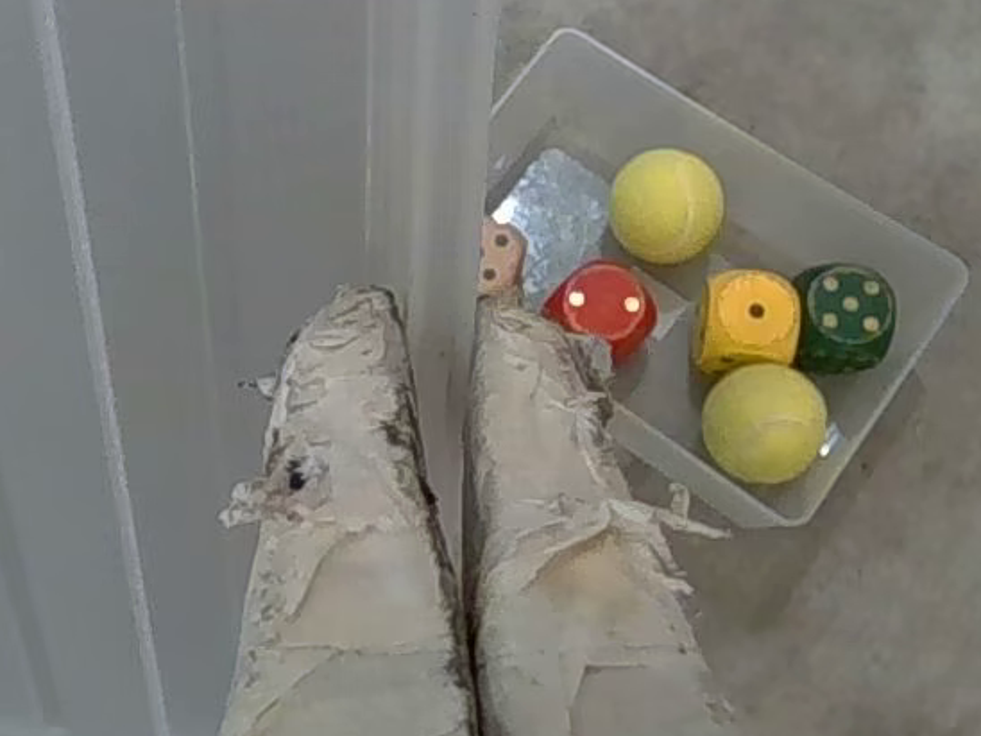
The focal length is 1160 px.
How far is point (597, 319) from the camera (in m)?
0.636
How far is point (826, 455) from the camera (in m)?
0.623
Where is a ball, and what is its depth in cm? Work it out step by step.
Location: (666, 203)
Endpoints: (667, 149), (667, 264)
Size in the image = 264 - 149 = 115 px
Real size ≈ 6.5 cm
Distance = focal length · real size / size in the image = 1160 · 6.5 / 115 = 65.6 cm
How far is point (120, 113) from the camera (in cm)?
13.2
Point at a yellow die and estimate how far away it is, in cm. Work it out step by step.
Location: (747, 319)
Endpoints: (699, 321), (799, 321)
Size in the image = 799 - 699 = 100 px
Real size ≈ 5.3 cm
Distance = focal length · real size / size in the image = 1160 · 5.3 / 100 = 61.5 cm
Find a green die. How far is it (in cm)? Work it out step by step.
Location: (842, 292)
Endpoints: (844, 372), (846, 264)
Size in the image = √((846 - 844)² + (372 - 264)²) = 108 px
Real size ≈ 5.9 cm
Distance = focal length · real size / size in the image = 1160 · 5.9 / 108 = 63.4 cm
